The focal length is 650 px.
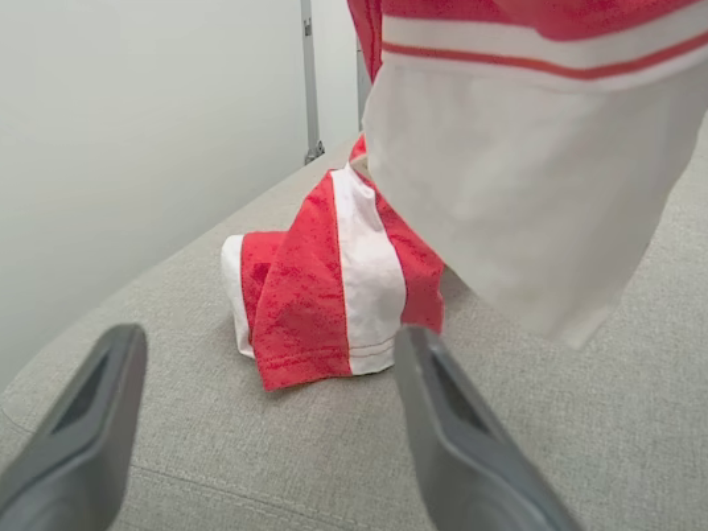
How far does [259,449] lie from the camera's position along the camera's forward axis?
346 millimetres

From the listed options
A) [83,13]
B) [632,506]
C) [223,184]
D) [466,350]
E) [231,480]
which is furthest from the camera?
[223,184]

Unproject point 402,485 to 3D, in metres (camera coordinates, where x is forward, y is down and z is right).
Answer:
(0.318, 0.109, 0.024)

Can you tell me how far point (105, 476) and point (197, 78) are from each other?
1.049 metres

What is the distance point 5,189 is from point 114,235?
20.2 cm

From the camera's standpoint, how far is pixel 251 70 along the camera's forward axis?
4.010ft

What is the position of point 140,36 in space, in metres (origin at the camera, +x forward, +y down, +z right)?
(0.902, -0.325, -0.301)

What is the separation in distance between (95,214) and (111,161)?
7.9cm

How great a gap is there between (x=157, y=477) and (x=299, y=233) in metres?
0.164

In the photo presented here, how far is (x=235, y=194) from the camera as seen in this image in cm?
121.0

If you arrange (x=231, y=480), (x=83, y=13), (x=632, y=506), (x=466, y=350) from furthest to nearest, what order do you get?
(x=83, y=13) → (x=466, y=350) → (x=231, y=480) → (x=632, y=506)

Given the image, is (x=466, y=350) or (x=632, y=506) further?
(x=466, y=350)

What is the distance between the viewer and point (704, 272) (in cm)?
47.4

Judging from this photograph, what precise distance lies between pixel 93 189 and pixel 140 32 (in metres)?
0.240

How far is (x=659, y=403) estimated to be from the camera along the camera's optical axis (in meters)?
0.351

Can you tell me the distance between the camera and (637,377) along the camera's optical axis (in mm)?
370

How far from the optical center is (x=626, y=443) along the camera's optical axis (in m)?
0.328

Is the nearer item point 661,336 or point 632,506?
point 632,506

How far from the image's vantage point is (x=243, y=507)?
1.077 ft

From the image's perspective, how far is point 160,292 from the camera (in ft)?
1.679

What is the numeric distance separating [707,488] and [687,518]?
21 mm

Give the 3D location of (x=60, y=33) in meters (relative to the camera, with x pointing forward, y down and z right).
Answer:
(0.757, -0.280, -0.352)
